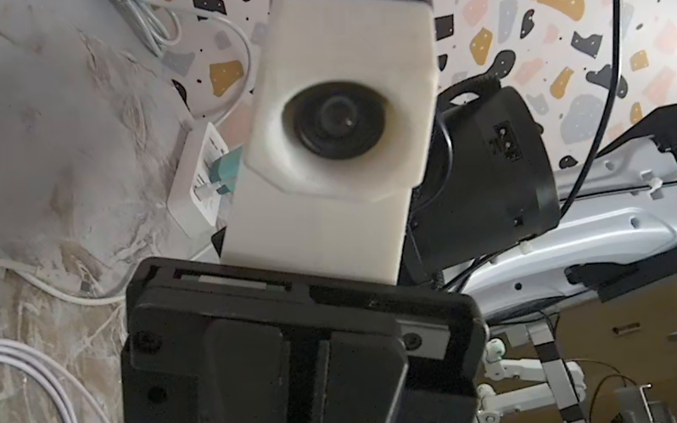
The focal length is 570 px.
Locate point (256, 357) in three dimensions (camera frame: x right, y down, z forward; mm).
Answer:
(-20, 33, 133)

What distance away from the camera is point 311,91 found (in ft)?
0.373

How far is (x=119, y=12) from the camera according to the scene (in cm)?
65.6

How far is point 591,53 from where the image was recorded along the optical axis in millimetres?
799

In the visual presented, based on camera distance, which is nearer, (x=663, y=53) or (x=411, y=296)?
(x=411, y=296)

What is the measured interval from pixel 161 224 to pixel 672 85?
0.679 metres

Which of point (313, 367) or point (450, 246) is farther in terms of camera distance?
point (450, 246)

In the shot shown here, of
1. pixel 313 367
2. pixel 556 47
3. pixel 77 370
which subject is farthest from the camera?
pixel 556 47

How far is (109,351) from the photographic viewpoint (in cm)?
42.1

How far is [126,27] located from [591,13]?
56.8 centimetres

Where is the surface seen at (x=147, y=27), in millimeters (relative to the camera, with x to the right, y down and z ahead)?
(-230, -199, 666)

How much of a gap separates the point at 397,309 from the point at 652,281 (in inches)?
11.41

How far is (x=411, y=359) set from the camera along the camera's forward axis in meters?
0.164

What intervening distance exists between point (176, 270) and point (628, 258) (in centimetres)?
29.1

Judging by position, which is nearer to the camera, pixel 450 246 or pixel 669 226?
pixel 450 246

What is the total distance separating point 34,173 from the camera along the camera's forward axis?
41.8 cm

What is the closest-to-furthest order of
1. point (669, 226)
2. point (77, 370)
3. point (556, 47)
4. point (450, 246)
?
1. point (450, 246)
2. point (669, 226)
3. point (77, 370)
4. point (556, 47)

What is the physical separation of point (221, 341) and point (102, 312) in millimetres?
340

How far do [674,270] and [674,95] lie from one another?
534mm

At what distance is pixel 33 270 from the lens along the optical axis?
1.246 feet

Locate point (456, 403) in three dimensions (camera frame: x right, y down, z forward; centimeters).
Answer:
(3.2, 5.1, 16.1)

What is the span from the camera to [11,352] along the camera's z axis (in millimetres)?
332

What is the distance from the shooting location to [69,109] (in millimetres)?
492
